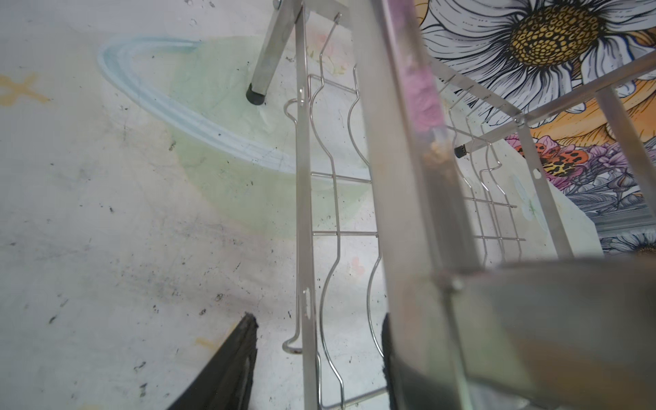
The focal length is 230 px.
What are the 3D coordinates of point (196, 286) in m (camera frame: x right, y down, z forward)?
(-0.078, 0.052, 0.146)

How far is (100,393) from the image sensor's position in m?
0.115

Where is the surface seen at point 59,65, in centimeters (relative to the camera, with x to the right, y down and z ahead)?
(-16.4, -7.8, 14.5)

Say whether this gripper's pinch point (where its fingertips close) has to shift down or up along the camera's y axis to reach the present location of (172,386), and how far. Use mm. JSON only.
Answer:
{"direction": "down", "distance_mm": 47}

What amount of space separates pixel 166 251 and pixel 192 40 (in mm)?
164

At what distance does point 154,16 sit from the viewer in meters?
0.185

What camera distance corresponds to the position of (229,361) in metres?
0.069

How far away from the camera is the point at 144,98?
0.535ft

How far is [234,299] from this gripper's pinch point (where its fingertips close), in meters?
0.083

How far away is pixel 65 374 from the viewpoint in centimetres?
11.1

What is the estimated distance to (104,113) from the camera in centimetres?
14.9

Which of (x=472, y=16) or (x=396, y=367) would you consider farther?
(x=472, y=16)

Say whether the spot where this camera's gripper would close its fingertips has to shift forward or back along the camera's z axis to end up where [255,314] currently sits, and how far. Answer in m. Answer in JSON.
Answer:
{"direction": "forward", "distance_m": 0.063}

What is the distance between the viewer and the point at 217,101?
18.9cm

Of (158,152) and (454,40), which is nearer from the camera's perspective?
(158,152)

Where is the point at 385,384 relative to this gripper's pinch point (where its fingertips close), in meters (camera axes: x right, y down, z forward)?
(0.054, 0.091, 0.094)

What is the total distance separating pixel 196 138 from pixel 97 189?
6.5cm

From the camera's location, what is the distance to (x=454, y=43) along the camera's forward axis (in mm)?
359

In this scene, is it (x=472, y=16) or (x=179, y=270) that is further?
(x=472, y=16)

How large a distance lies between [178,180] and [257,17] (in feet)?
0.605

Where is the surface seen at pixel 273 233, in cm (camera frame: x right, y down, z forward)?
(-3.6, 2.6, 18.0)

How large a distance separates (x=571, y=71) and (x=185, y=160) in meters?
0.543

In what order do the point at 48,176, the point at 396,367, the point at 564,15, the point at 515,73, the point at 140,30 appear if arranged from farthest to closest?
the point at 515,73 > the point at 564,15 > the point at 140,30 > the point at 48,176 > the point at 396,367

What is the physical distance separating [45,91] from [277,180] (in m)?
0.148

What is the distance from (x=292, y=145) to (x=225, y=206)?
0.080 metres

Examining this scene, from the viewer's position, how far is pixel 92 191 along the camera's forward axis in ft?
0.443

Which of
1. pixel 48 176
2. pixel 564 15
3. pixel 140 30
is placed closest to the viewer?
pixel 48 176
